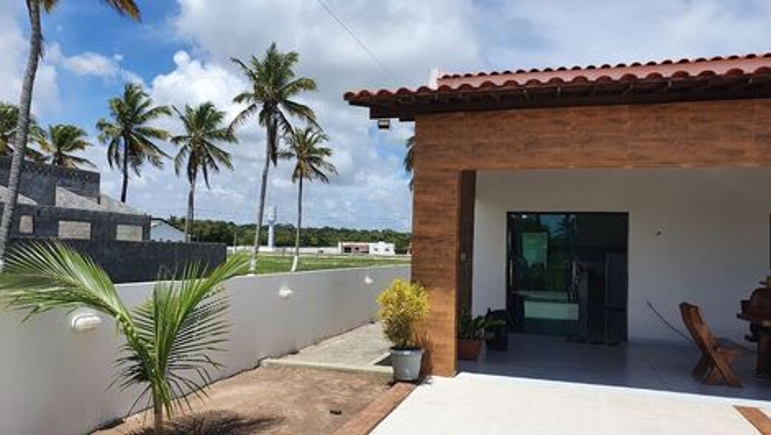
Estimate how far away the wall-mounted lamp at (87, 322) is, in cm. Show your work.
Edge pixels: (69, 323), (102, 319)
Physical size ~ 28.6 cm
Size in the image = sqrt((102 - 69)**2 + (323 - 319)**2) = 33 px
Focal length ~ 620 px
Distance from the camera = focal length * physical size / size in the image = 620 * 28.6 / 33 = 537.3 cm
